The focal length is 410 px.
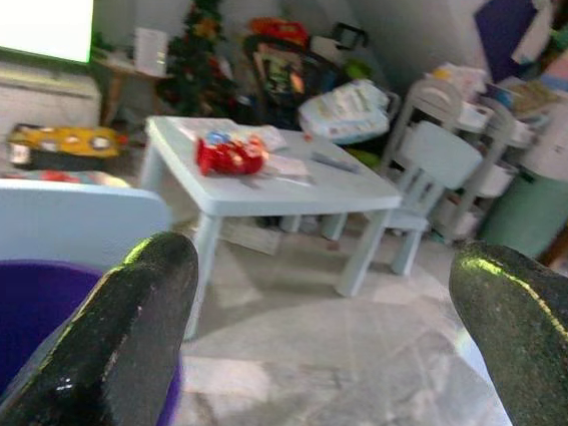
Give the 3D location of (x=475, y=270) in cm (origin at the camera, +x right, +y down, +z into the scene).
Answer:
(4.3, 1.3, 9.0)

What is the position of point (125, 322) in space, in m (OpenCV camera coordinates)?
(-0.025, 0.017, 0.064)

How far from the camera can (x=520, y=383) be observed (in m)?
0.07

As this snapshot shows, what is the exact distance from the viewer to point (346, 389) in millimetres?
1173

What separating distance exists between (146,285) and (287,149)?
1337 millimetres

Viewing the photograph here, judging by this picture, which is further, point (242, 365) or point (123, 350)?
point (242, 365)

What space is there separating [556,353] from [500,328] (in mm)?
16

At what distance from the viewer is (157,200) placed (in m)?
0.56

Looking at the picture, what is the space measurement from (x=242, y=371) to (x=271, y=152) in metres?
0.67

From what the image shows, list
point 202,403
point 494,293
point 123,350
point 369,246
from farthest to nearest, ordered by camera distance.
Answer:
point 369,246, point 202,403, point 494,293, point 123,350

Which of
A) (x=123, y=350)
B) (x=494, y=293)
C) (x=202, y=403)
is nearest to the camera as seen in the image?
(x=123, y=350)

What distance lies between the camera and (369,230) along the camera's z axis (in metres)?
1.43

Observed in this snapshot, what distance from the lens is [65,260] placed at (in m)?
0.53

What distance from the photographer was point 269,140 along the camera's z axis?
134.0cm

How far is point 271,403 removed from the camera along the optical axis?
1062mm

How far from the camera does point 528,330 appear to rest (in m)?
0.07

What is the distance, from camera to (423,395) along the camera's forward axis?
1.25 m

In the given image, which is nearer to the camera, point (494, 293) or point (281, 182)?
point (494, 293)

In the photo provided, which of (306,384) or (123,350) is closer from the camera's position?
(123,350)

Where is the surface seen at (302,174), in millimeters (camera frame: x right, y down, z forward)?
(54, -116, 1233)

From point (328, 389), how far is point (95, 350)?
1.21 metres

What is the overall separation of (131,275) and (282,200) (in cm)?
98.5

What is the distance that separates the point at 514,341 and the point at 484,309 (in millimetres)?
11
